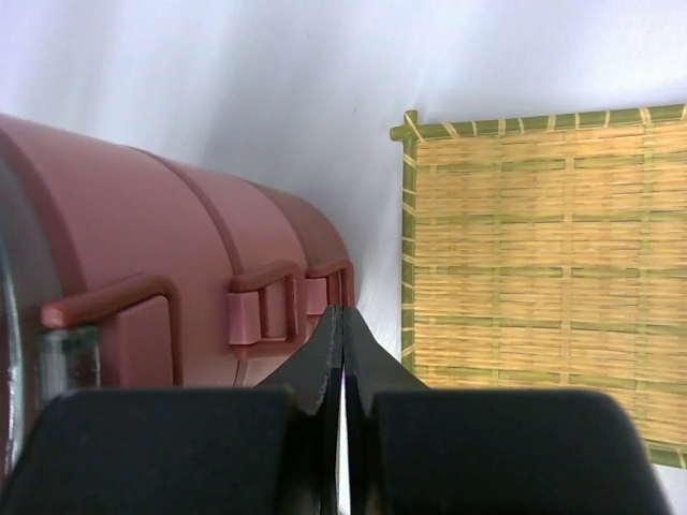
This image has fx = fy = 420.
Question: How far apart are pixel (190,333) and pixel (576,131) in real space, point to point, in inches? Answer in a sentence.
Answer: Measured point to point, pixel (190,333) and pixel (576,131) are 9.9 inches apart.

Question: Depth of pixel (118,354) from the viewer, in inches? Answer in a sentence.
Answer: The range from the camera to pixel (118,354) is 4.2 inches.

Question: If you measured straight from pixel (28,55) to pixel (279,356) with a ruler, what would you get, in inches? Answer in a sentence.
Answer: Pixel (28,55) and pixel (279,356) sit about 17.7 inches from each other.

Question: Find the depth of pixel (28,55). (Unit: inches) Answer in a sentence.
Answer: The camera depth at pixel (28,55) is 16.2 inches.

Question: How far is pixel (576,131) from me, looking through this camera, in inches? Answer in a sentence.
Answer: From the viewpoint of this photo, pixel (576,131) is 10.2 inches away.

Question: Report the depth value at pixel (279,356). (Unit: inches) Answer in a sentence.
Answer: Seen from the camera, pixel (279,356) lies at a depth of 6.6 inches.

